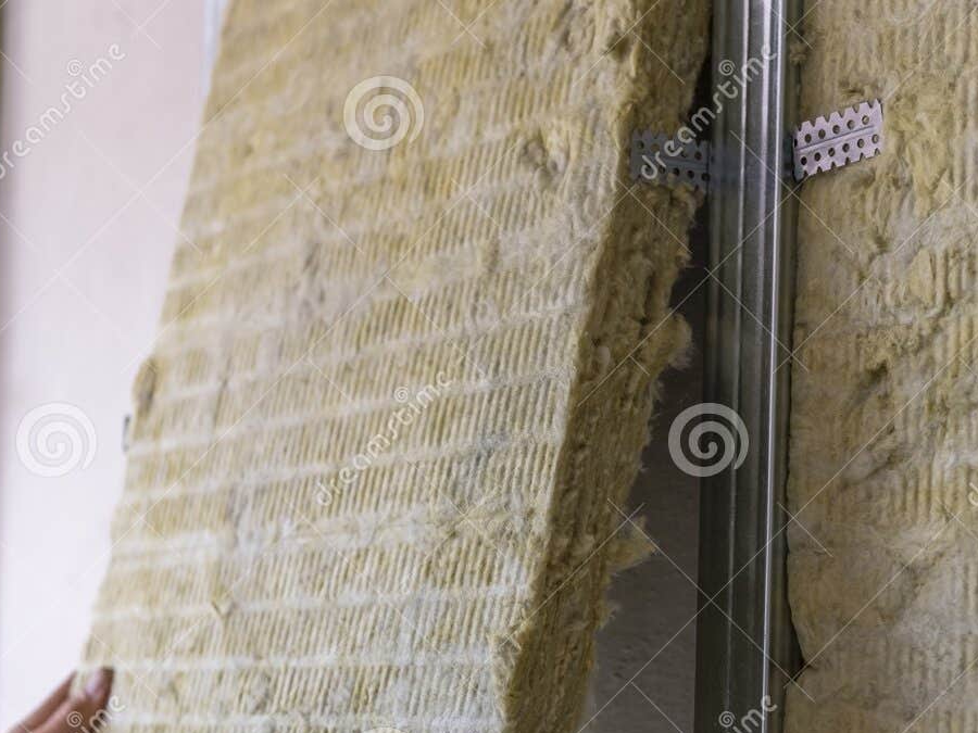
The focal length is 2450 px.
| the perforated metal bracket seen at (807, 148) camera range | 117 cm |
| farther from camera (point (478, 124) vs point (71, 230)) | point (71, 230) |
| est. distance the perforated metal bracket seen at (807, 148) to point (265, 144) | 37 cm |
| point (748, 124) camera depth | 119 cm |
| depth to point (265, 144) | 140 cm |
